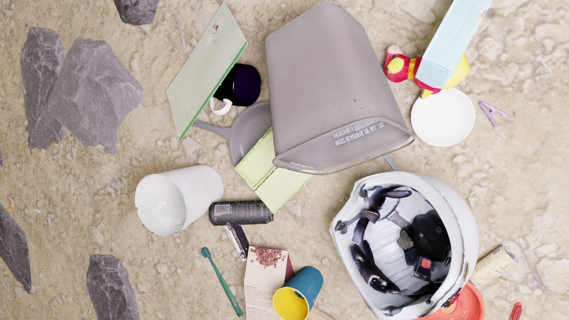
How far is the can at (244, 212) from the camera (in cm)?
89.0
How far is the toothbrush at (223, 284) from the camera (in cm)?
99.7
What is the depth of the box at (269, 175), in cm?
83.2
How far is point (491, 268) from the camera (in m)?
0.706
